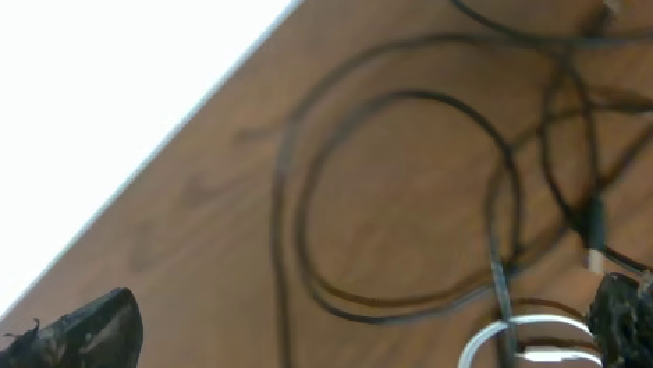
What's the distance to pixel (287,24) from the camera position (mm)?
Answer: 431mm.
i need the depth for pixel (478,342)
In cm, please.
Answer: About 28.3cm.
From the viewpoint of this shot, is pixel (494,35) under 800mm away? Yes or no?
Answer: yes
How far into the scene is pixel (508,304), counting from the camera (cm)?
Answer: Close to 27.8cm.
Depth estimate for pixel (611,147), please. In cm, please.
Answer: Pixel (611,147) sits about 26.7cm away.
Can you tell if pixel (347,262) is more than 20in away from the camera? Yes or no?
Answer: no
